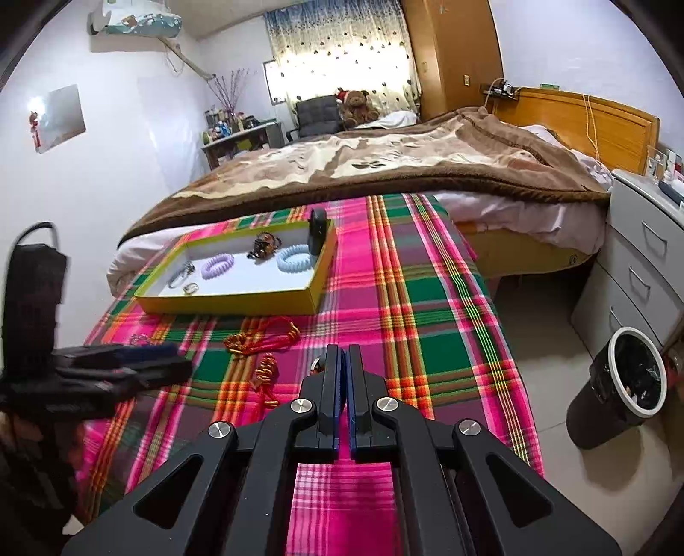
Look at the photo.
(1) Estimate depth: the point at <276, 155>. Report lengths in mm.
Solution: 1426
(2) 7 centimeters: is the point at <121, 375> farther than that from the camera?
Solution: yes
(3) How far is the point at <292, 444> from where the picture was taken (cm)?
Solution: 6.3
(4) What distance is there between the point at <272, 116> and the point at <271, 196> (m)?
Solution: 2.331
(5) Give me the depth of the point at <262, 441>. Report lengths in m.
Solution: 0.061
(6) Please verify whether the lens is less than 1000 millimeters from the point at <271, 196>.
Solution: yes
